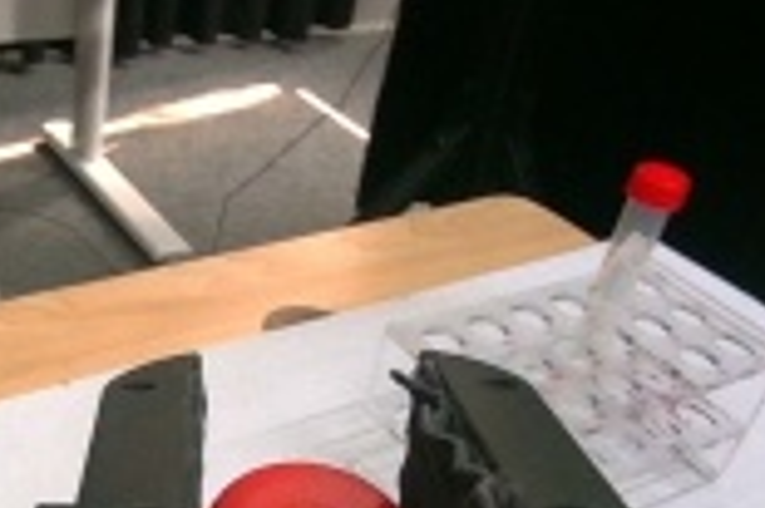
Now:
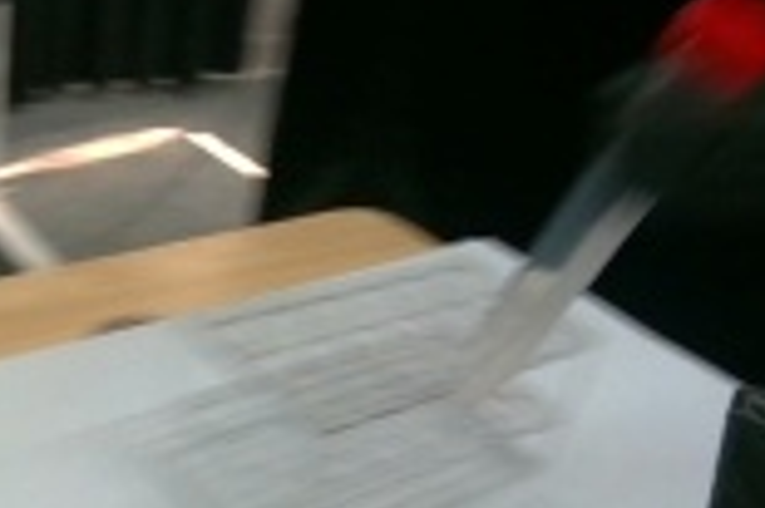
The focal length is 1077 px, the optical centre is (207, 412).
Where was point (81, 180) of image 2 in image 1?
[186, 137]
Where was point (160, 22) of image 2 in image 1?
out of view
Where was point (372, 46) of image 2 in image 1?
[497, 11]
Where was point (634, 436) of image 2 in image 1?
out of view
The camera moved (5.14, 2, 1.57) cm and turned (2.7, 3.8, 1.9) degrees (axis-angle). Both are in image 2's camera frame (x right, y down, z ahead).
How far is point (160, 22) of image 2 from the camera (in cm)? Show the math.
Same point in image 1: out of view, so can't triangulate
Depth ≈ 254.5 cm
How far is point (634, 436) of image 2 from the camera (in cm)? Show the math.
Same point in image 1: out of view, so can't triangulate
Depth ≈ 51.1 cm
